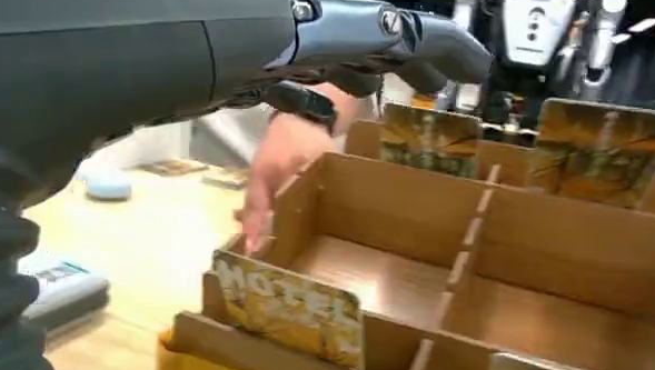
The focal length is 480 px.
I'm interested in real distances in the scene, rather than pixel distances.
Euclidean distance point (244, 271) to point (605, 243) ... 0.176m
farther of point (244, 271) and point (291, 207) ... point (291, 207)
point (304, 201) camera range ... 0.269m
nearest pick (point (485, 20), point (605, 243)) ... point (605, 243)
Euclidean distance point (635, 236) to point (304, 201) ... 0.167m
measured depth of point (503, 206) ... 0.240m
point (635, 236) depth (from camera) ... 0.219m
